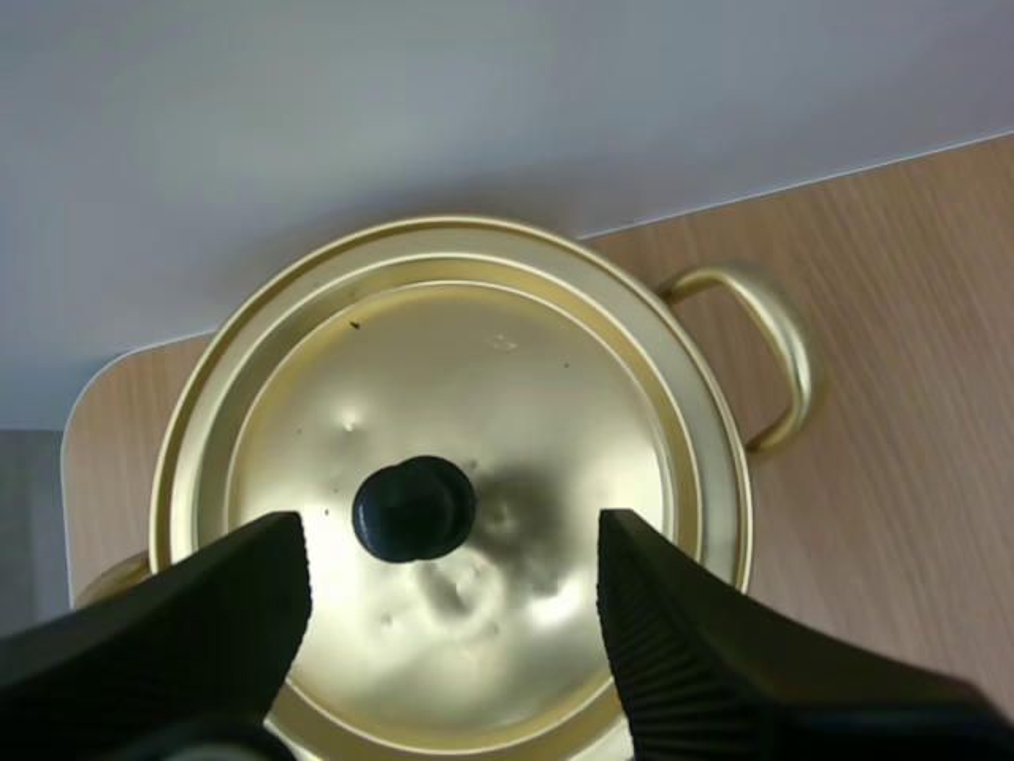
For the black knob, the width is 3 cm.
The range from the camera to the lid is 17 cm.
